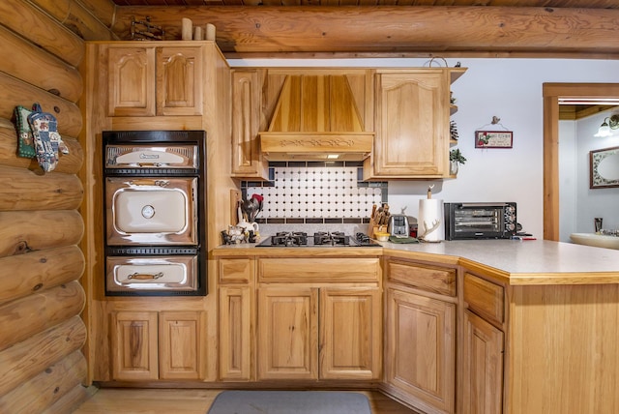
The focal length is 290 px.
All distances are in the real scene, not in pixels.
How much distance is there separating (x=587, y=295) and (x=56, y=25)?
3.09m

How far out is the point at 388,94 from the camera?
232 centimetres

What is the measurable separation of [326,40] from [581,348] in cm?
248

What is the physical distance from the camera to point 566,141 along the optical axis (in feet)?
13.6

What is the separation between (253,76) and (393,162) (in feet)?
4.24

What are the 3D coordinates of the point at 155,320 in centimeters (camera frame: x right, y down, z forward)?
(-103, 76, 196)

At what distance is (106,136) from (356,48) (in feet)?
6.71

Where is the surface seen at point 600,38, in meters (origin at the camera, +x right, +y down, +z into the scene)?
(2.37, -1.38, 2.40)

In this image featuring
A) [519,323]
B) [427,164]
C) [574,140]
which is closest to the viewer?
[519,323]

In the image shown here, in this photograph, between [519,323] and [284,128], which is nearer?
[519,323]

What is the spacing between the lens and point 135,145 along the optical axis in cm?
193

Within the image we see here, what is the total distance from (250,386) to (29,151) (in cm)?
192

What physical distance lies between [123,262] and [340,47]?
2335mm

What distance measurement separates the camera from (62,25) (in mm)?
1797

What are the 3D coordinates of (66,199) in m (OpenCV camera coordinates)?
(-1.50, -0.04, 1.81)

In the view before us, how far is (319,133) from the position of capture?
210 cm

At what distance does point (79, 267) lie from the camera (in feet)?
6.30

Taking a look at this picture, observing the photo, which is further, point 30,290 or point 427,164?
point 427,164

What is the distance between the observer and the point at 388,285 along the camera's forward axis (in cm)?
195

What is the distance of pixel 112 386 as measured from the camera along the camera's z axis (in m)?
2.04

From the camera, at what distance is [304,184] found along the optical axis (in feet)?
8.73

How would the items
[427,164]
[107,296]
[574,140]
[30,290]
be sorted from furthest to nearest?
[574,140] > [427,164] > [107,296] > [30,290]
